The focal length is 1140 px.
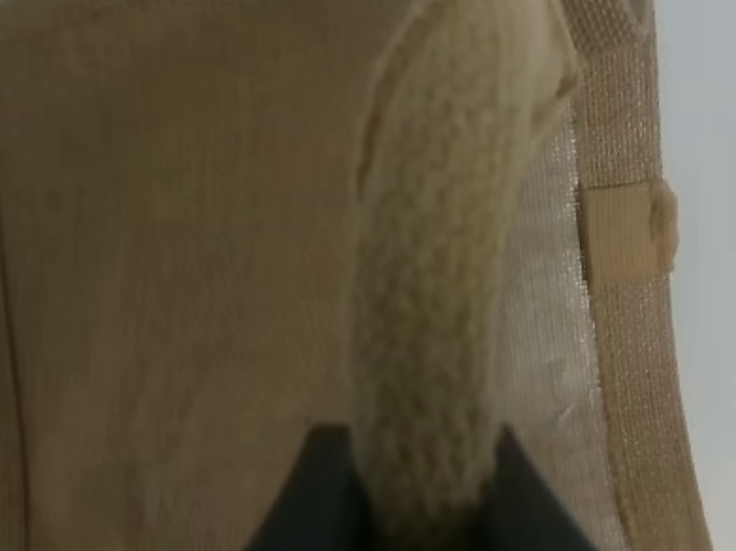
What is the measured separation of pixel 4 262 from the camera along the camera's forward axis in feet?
1.251

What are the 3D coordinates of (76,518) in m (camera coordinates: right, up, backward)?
(-0.092, -0.076, -0.366)

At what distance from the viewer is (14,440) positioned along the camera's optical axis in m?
0.377

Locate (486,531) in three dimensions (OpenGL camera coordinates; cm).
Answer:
(1.0, -2.2, -9.8)

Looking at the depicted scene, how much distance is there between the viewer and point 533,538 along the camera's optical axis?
9.6 cm

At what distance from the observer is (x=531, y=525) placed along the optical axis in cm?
9.8

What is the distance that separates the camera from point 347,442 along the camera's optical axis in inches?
4.49

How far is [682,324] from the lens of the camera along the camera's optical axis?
40.6cm

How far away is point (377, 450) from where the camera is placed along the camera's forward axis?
98 mm

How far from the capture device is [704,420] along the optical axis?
15.75 inches

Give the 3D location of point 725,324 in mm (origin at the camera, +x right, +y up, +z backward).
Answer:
(128, -17, -410)

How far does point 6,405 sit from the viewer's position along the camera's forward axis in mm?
378
